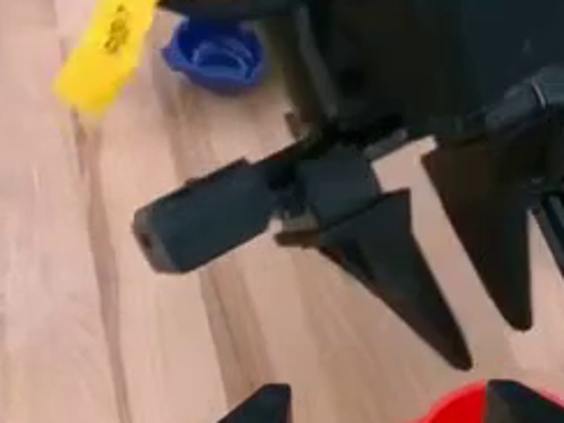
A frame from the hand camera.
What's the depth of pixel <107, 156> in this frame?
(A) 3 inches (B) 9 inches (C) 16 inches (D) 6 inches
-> C
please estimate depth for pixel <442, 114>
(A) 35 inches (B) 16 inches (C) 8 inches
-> C
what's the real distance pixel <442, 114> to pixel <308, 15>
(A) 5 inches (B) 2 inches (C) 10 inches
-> B
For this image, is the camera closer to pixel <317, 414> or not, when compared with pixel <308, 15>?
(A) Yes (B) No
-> B
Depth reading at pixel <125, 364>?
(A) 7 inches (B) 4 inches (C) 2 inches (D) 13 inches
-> D
